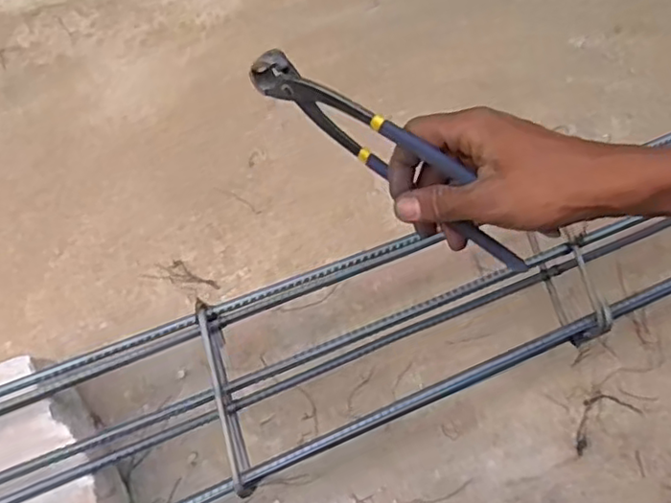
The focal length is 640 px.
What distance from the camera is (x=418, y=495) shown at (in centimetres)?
59.3

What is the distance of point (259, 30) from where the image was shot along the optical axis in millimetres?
746

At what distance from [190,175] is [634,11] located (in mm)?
564

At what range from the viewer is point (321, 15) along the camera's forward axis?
2.461 ft

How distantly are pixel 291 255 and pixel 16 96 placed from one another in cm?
36.6

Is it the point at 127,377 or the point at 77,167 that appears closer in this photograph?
the point at 127,377

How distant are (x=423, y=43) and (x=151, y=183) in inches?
13.97

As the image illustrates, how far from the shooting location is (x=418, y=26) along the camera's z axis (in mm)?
750

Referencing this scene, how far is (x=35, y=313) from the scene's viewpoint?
2.110ft

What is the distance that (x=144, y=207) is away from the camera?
67.6cm

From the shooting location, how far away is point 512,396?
614 millimetres

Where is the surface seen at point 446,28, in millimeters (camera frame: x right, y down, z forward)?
(136, -274, 749)

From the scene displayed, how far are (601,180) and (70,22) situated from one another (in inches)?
25.95

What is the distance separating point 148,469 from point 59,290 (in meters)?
0.194

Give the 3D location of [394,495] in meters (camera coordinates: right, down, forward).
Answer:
(0.054, 0.215, 0.594)

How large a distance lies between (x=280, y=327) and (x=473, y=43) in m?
0.405

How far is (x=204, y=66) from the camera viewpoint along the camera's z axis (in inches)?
28.69

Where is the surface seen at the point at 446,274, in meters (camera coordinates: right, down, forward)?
(0.113, 0.021, 0.645)

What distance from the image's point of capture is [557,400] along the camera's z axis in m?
0.611
